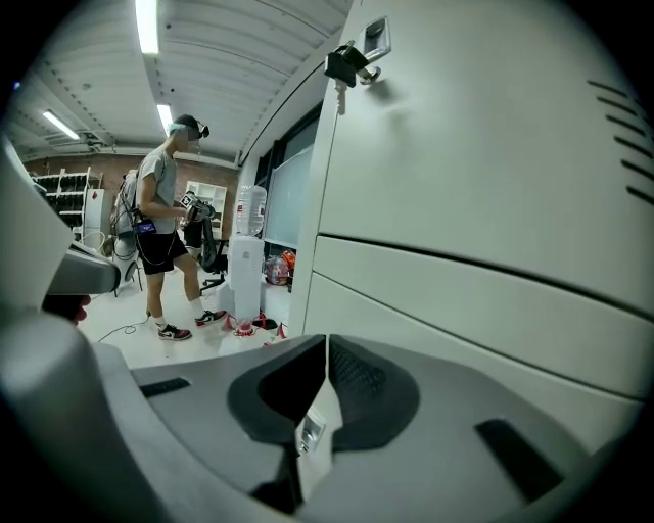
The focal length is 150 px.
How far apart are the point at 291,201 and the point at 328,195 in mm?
1917

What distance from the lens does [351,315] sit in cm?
9.2

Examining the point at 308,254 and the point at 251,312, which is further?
the point at 251,312

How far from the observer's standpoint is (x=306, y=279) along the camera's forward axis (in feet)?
0.434

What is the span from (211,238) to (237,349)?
1615mm

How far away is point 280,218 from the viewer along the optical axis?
2094 millimetres

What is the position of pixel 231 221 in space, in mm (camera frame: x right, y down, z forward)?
(-2487, -994, 3641)

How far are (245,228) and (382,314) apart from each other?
1442 millimetres

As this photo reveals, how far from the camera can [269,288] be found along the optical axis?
1.476 metres

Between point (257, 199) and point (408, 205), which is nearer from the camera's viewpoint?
point (408, 205)

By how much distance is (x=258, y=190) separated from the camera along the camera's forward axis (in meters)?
1.252

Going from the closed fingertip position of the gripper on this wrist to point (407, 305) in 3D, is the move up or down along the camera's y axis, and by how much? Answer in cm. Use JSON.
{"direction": "up", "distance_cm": 3.1}

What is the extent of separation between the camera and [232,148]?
9.740ft

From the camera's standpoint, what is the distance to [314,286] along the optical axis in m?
0.123

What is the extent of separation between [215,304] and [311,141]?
92.06 inches

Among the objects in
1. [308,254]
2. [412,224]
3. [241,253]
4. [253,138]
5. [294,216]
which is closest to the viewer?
[412,224]

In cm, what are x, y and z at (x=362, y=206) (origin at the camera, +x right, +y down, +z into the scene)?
(2.2, -3.1, 8.8)

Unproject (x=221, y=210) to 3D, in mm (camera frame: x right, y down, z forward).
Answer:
(-2692, -1234, 3436)

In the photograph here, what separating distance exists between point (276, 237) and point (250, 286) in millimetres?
1042

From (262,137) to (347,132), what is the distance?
3.277 m

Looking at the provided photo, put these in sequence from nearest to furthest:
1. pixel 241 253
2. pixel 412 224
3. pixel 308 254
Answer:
1. pixel 412 224
2. pixel 308 254
3. pixel 241 253

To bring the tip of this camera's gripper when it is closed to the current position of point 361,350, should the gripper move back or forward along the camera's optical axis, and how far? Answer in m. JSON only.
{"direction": "back", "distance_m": 0.024}

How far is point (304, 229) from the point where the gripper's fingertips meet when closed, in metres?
0.086

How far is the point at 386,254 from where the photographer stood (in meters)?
0.076

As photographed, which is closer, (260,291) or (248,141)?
(260,291)

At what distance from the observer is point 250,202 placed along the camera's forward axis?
1.243 meters

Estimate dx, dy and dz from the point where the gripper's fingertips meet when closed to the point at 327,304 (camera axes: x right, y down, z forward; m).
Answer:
(0.008, -0.019, 0.004)
